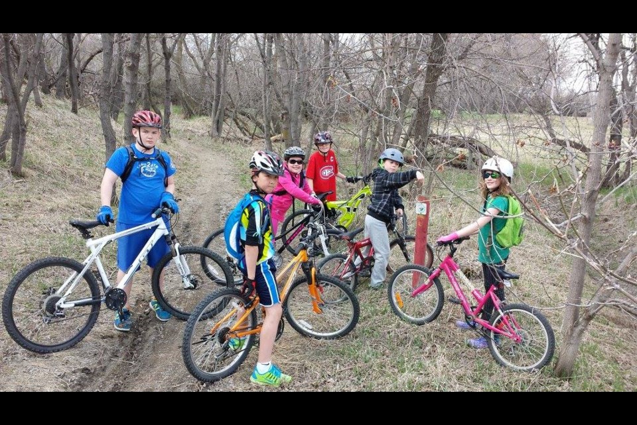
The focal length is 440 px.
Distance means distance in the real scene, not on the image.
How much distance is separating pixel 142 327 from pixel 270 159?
249cm

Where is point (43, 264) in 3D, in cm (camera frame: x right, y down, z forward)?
(-244, 46, 392)

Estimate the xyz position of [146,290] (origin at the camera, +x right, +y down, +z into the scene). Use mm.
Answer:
(-2141, 973, 5512)

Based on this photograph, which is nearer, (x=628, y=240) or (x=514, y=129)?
(x=628, y=240)

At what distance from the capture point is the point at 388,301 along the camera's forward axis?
5.30m

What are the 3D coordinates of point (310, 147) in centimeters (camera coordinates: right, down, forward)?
(-19, -165, 1114)

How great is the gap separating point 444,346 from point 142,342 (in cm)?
307

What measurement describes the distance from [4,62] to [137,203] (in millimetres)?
5675

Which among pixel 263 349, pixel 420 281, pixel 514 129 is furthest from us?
pixel 514 129

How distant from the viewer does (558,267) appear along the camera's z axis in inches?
287

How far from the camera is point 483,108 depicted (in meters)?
6.67

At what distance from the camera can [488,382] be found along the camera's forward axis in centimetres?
399

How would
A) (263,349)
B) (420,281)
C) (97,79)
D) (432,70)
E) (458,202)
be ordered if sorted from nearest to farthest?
(263,349) < (420,281) < (432,70) < (458,202) < (97,79)

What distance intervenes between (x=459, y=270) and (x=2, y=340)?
14.6 feet

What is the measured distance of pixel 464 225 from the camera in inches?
309

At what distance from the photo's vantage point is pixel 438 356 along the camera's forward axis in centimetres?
434

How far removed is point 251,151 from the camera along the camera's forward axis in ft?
60.5

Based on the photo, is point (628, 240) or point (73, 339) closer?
point (628, 240)

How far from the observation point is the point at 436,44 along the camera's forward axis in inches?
280

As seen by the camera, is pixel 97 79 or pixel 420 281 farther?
pixel 97 79

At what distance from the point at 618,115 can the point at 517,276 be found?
2.74 meters

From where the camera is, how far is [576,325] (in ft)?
12.7

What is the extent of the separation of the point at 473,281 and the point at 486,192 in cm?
215
